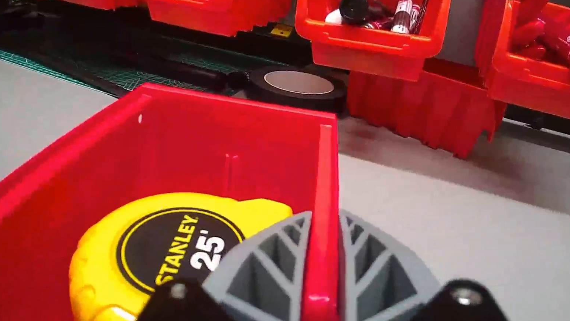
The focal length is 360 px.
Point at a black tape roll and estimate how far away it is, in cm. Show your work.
Location: (285, 86)
Edges: (248, 79), (345, 97)
Size in pixels = √((345 - 248)² + (97 - 79)²) = 99 px
Real size ≈ 10.6 cm
Depth = focal length × real size / size in pixels = 360 × 10.6 / 99 = 38.5 cm
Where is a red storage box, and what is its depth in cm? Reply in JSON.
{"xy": [161, 139], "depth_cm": 18.9}
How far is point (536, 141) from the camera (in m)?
0.422
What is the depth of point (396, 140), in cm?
35.9
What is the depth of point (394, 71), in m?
0.263
